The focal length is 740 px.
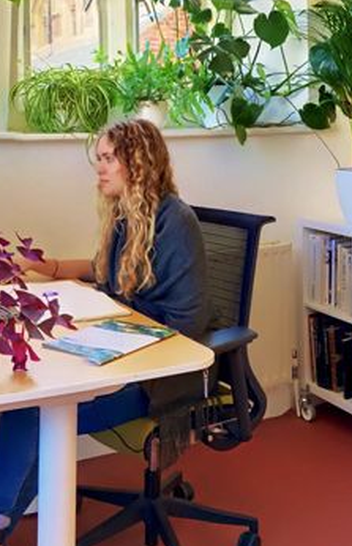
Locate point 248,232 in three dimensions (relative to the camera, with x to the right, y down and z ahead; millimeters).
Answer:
(211, -118, 2151)

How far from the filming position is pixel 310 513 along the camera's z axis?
243cm

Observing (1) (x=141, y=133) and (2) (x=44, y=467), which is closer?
(2) (x=44, y=467)

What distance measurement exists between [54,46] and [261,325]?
1.42 meters

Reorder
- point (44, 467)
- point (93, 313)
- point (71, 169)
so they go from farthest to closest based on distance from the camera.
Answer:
point (71, 169)
point (93, 313)
point (44, 467)

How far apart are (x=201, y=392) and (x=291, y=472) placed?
90 centimetres

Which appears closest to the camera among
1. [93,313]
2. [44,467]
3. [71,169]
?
[44,467]

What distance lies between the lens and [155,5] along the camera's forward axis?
3.05m

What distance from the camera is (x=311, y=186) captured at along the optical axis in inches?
127

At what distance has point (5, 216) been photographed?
2654 millimetres

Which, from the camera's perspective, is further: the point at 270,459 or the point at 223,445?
the point at 270,459

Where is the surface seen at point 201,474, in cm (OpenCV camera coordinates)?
(9, 70, 271)

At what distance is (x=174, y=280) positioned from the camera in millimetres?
2039

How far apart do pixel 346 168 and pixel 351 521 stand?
145 cm

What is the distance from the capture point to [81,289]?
2.23m

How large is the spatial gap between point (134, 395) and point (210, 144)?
1.38m

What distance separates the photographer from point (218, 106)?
9.99ft

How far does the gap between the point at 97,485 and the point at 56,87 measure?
1.41m

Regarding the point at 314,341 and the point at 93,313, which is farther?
the point at 314,341

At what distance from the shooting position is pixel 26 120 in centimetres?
280

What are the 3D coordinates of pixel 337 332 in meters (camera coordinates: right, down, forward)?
(0.66, 0.24, 3.04)

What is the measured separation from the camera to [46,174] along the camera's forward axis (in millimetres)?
2697

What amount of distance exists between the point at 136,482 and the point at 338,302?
41.3 inches
